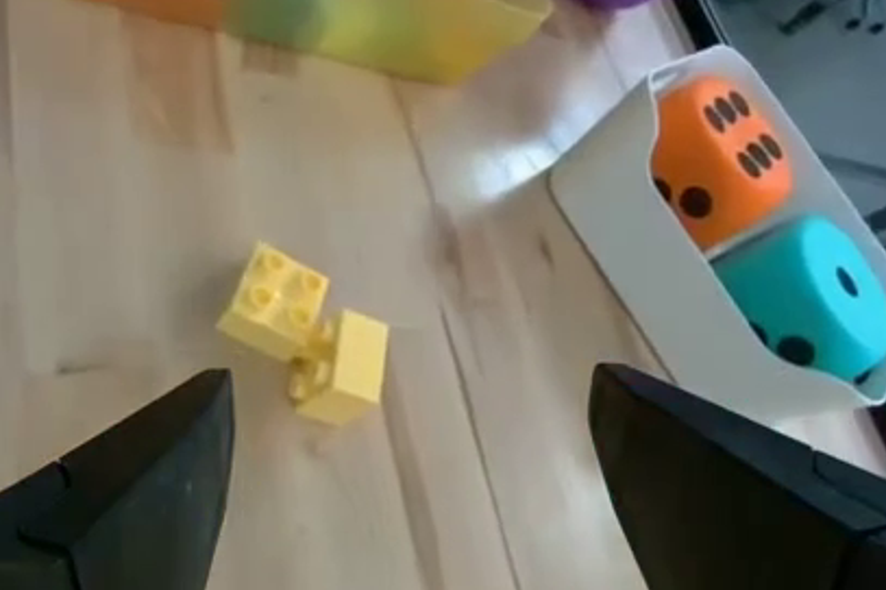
Question: Which is bigger in real life, the orange die at pixel (721, 168) or the pale yellow block at pixel (281, 292)?
Answer: orange die

Question: Which way, left or right, should the teal die at pixel (797, 277) be dragged across the image to reach the pale yellow block at pixel (281, 292)?
Answer: left

Question: Is the orange die at pixel (721, 168) sitting left or right of the pale yellow block at pixel (281, 292) in the photo?
Answer: right

Question: Which direction on screen, down or up, brings the teal die at pixel (797, 277) to the orange die at pixel (721, 168)?
Answer: up

Question: Vertically in the image, from the orange die at pixel (721, 168) to the pale yellow block at pixel (281, 292): up or down?
Answer: down

